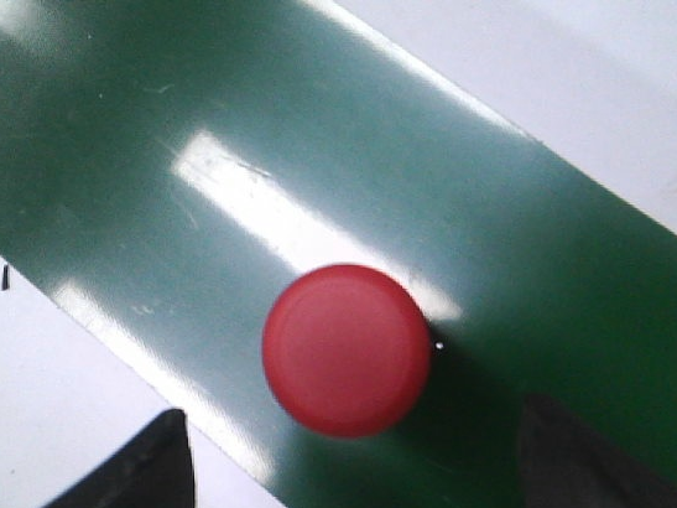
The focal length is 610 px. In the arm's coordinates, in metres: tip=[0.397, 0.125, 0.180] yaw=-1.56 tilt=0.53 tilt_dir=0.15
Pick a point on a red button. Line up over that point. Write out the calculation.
Red button: at (345, 337)
Where the gripper would land: (369, 442)
Error right in the picture ≈ -0.005 m
Error up in the picture ≈ 0.023 m
Picture right, in the arm's axes = (cos(yaw), sin(yaw)) = (cos(-1.56), sin(-1.56)) = (0.011, -1.000)
Picture up, in the arm's axes = (-sin(yaw), cos(yaw)) = (1.000, 0.011)
Move = error right × picture right + error up × picture up = -0.005 × (0.011, -1.000) + 0.023 × (1.000, 0.011) = (0.023, 0.005) m
Goal = tip + move = (0.397, 0.125) + (0.023, 0.005) = (0.420, 0.130) m
Length of the move = √(0.023² + 0.005²) = 0.024 m
Lined up before the move (within 0.02 m)? 0.024 ≥ 0.02, so no
